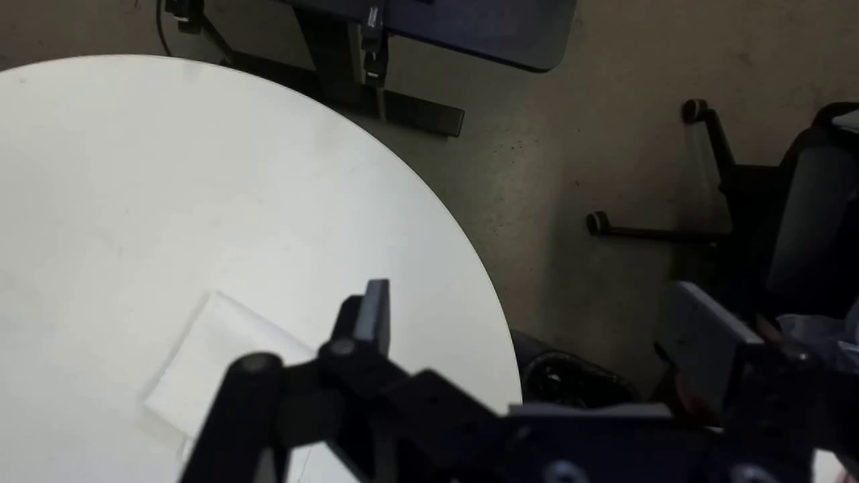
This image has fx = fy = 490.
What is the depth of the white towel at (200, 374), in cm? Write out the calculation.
Real size ~ 17.1 cm
Endpoints: (154, 412), (268, 320)
Size in the image = sqrt((268 - 154)**2 + (412 - 320)**2) = 146 px
Distance = focal length * real size / size in the image = 490 * 17.1 / 146 = 57.4 cm
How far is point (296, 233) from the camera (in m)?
0.58
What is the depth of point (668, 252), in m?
1.36
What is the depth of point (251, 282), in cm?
57.7
